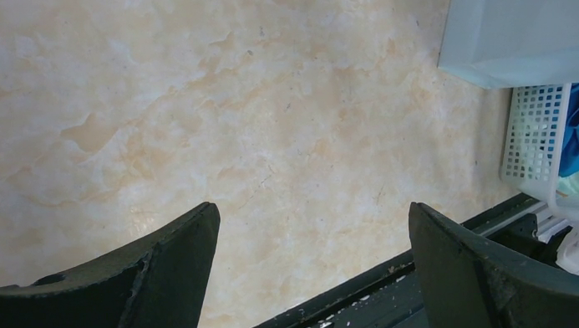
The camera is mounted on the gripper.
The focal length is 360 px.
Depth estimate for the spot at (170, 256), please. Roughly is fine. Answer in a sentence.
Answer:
It's about 10 cm away.
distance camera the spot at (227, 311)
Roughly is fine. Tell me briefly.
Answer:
Depth: 39 cm.
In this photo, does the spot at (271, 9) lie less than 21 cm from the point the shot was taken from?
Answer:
nope
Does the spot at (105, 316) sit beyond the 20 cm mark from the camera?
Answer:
nope
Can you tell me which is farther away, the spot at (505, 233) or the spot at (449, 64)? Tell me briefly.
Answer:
Probably the spot at (505, 233).
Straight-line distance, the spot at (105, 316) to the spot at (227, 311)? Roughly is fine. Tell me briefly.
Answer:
Roughly 35 cm in a straight line.
